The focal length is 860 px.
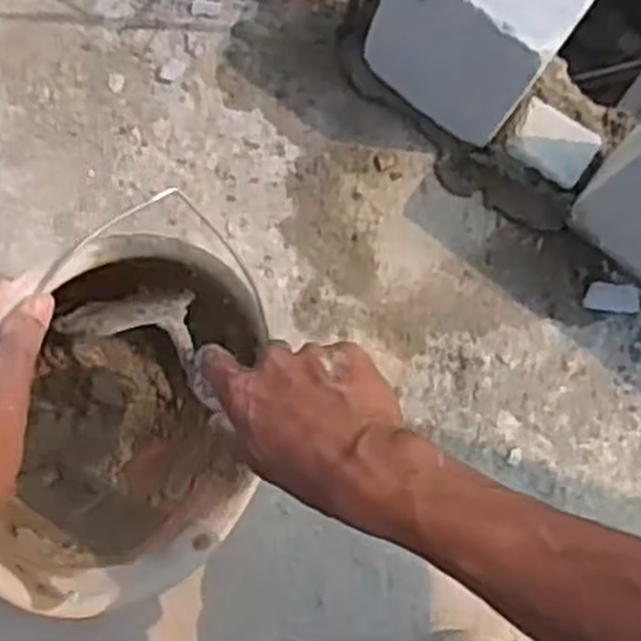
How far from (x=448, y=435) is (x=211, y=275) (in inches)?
11.52

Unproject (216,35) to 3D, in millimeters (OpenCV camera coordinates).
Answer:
(-94, -256, 816)

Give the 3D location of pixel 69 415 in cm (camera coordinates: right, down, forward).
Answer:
(-19.6, 7.5, 66.8)

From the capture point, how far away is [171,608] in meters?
0.702

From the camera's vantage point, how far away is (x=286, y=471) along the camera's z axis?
0.444 metres

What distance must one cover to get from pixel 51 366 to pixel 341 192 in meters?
0.310

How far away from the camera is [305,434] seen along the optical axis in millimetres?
436

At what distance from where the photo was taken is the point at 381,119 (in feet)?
2.720

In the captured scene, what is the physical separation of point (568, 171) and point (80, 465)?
0.491 metres

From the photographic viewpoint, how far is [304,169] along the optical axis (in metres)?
0.804

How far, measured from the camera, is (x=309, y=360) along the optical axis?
1.508 ft

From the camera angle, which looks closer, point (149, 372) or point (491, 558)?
point (491, 558)

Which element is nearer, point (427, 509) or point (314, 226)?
point (427, 509)

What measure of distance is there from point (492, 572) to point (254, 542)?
392mm

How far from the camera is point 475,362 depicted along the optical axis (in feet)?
2.596

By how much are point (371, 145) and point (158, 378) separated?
0.303 metres

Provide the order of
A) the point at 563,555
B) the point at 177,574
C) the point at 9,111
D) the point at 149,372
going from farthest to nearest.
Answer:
the point at 9,111, the point at 149,372, the point at 177,574, the point at 563,555

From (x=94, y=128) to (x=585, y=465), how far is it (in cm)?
53.5

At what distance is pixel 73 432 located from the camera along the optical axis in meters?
0.669

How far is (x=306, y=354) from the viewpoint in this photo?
18.23 inches

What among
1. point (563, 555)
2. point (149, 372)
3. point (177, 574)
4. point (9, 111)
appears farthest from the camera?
point (9, 111)

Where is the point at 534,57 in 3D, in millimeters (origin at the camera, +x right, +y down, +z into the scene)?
(158, -193, 667)

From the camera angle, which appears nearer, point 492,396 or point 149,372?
point 149,372
